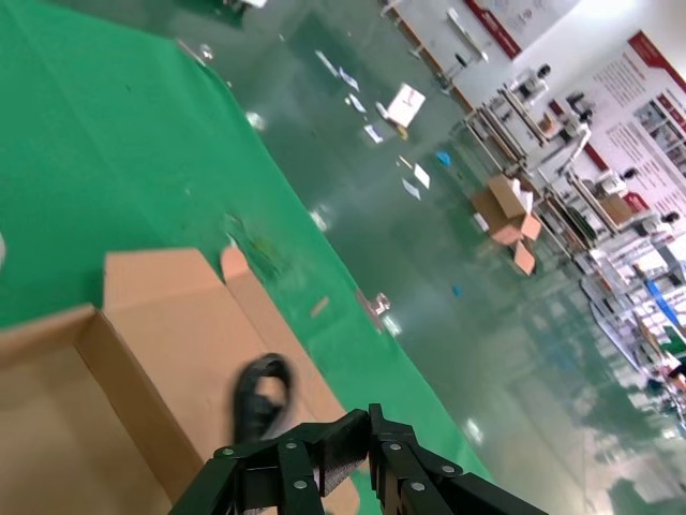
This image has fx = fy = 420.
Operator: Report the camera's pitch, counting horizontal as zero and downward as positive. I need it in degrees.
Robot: 30
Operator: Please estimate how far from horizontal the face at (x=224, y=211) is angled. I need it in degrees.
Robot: 0
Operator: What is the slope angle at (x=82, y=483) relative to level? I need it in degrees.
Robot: 1
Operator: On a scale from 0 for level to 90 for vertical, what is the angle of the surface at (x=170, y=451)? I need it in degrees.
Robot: 80
